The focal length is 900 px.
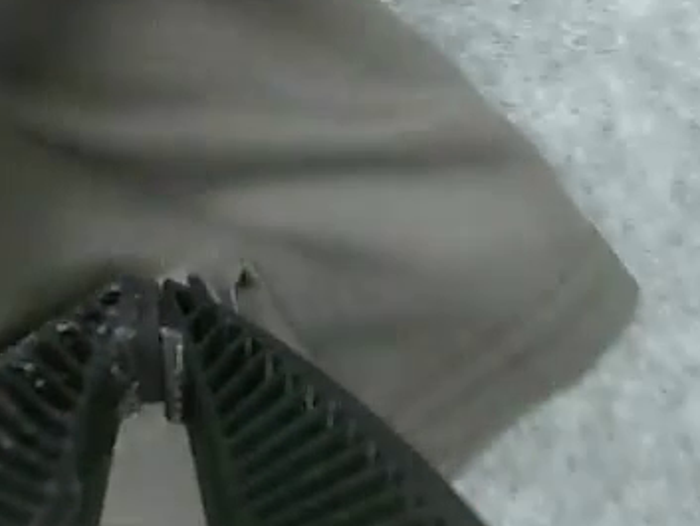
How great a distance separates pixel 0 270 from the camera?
0.183m

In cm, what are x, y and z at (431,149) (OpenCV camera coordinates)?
(1.8, -2.6, 20.8)

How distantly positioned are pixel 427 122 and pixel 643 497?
11.2 cm

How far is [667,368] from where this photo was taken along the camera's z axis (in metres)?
0.239

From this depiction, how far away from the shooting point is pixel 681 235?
233 mm

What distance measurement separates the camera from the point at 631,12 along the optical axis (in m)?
0.219

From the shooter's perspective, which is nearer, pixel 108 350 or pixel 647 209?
pixel 108 350

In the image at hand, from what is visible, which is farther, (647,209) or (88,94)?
(647,209)

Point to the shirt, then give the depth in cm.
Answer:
(100,78), 18.4 cm

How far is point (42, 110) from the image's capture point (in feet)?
0.594

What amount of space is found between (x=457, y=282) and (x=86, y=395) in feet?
0.420

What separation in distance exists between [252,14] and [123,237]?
0.056m

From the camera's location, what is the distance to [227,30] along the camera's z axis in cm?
19.2

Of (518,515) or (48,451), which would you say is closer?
(48,451)

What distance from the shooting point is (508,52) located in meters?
0.210

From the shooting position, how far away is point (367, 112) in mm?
203

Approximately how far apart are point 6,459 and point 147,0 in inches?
4.79

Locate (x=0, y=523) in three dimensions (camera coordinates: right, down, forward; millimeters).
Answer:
(-33, 25, 85)
